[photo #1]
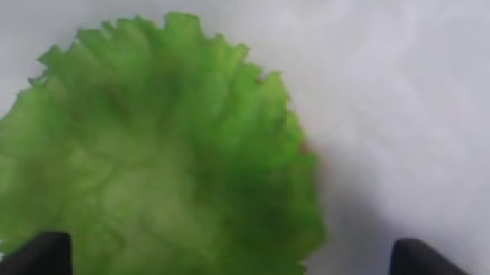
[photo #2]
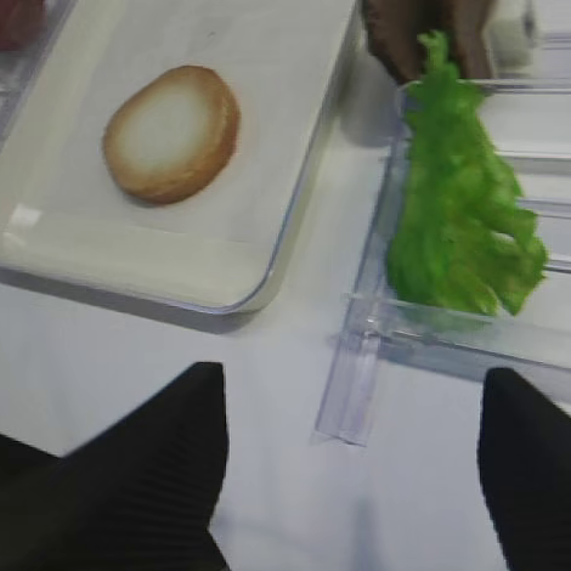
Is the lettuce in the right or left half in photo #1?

left

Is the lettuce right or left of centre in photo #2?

right

